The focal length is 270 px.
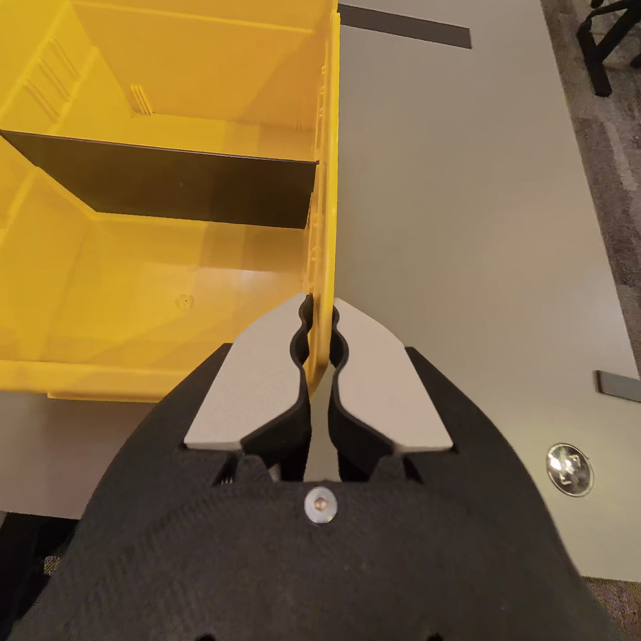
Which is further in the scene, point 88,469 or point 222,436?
point 88,469

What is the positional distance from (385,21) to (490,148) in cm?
24.5

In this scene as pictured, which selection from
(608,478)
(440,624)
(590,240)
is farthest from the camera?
(590,240)

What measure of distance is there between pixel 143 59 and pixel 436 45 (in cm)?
35.9

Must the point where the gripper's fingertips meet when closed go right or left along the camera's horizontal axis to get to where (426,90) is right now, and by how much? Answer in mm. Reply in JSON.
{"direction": "right", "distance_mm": 127}

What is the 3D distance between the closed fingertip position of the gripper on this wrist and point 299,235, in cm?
11.5

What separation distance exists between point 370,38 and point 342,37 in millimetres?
38

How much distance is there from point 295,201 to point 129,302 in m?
0.150

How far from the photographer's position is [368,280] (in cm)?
23.5

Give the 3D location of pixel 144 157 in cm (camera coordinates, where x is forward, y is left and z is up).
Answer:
(17.6, 11.5, 10.6)

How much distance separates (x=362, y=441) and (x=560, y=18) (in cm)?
301.3

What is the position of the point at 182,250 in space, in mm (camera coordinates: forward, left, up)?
(225, 115, 59)

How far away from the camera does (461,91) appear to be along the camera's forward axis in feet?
1.081

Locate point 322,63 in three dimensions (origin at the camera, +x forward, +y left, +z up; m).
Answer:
(0.233, -0.002, 0.222)

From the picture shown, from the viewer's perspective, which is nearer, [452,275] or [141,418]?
[141,418]

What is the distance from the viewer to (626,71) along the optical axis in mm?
1595

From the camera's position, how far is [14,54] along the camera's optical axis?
0.549ft

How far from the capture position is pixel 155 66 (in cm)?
23.7

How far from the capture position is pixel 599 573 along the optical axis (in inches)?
6.98

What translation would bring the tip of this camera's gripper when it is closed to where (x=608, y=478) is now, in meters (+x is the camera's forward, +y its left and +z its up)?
(0.054, -0.211, -0.127)

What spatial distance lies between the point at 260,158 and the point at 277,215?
53 mm

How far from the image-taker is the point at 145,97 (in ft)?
0.842

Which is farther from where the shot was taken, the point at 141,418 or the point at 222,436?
the point at 141,418

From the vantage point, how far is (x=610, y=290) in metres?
0.251

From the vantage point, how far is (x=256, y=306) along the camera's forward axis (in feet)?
0.701

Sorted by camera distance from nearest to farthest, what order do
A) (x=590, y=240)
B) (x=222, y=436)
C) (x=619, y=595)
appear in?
(x=222, y=436)
(x=590, y=240)
(x=619, y=595)

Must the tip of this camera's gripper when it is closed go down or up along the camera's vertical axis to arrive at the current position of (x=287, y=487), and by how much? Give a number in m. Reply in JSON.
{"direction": "down", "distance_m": 0.042}
